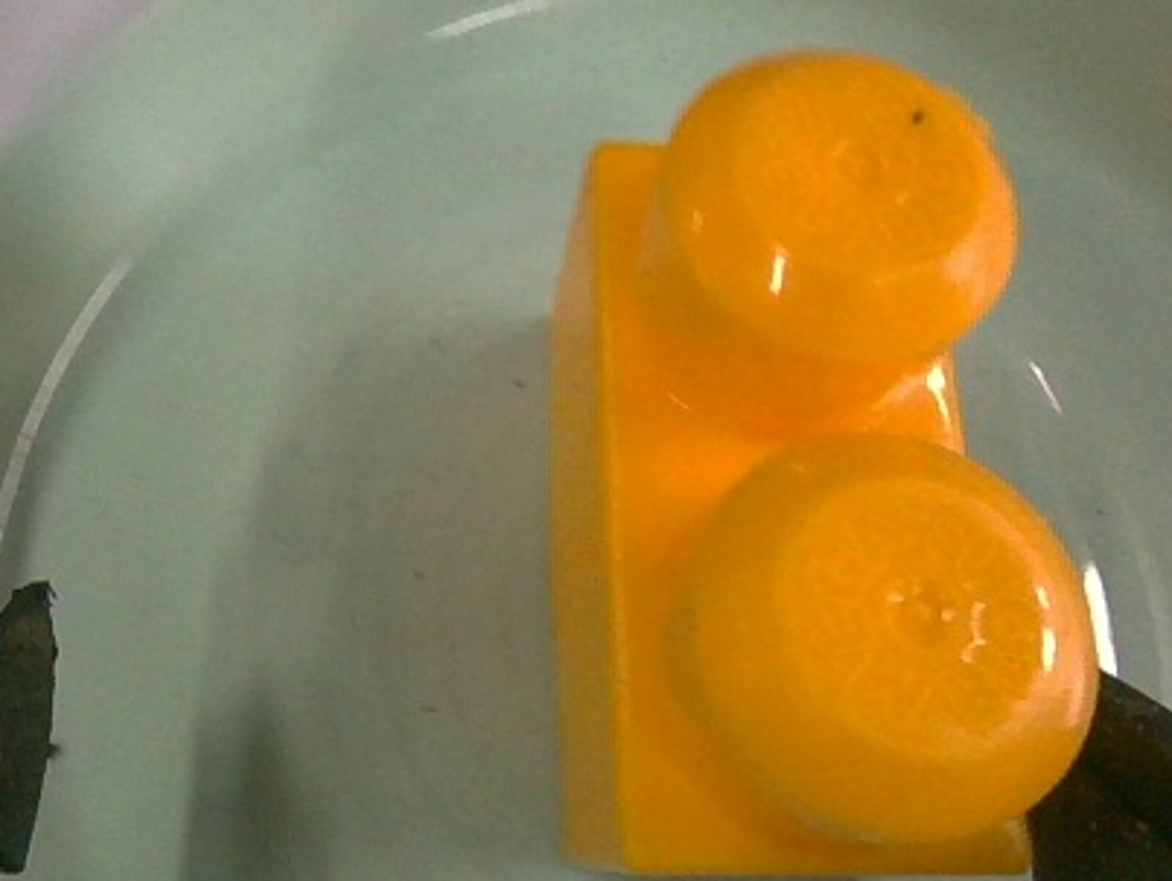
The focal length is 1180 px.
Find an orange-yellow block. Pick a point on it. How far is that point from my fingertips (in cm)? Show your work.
Where the fingertips would meet: at (516, 712), depth: about 10.0 cm
Orange-yellow block: at (841, 675), depth: about 7.4 cm
Forward = object depth - fingertip depth = 7.4 - 10.0 = -2.6 cm
Right of the fingertips: about 1.8 cm
Down from the fingertips: about -0.8 cm
Total distance = sqrt(forward^2 + right^2 + down^2) = sqrt((-2.6)^2 + 1.8^2 + (-0.8)^2) = 3.3 cm
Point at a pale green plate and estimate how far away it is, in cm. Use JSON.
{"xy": [205, 374], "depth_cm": 14.0}
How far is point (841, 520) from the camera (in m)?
0.076
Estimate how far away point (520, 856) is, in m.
0.122
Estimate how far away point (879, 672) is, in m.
0.073
